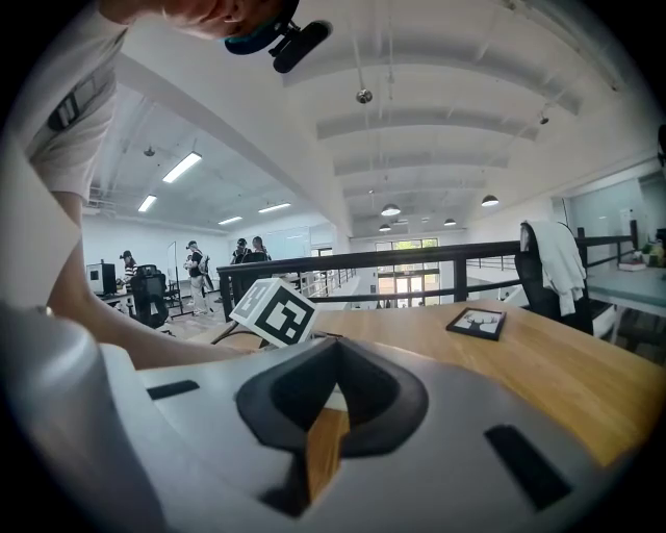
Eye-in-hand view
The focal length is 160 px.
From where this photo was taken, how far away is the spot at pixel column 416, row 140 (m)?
2.71 m

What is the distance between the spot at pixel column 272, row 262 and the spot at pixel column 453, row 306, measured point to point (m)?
0.94 m

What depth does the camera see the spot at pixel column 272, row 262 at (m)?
0.88 m

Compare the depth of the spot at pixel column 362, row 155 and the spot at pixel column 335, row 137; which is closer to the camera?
The spot at pixel column 335, row 137

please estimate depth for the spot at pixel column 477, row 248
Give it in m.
0.63 m

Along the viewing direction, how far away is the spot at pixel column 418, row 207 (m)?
5.31 m

